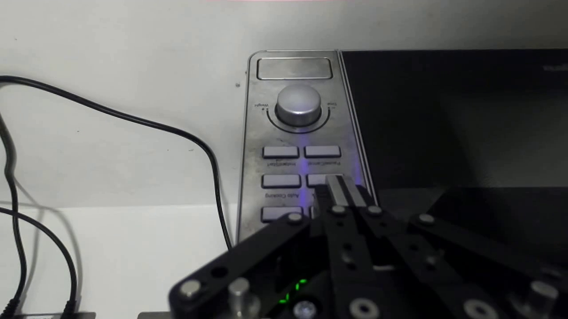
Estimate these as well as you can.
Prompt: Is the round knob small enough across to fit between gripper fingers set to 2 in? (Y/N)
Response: Y

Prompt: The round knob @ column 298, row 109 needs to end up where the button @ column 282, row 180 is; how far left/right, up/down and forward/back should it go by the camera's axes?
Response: 0.4 in to the left / 1.8 in down / 0.9 in back

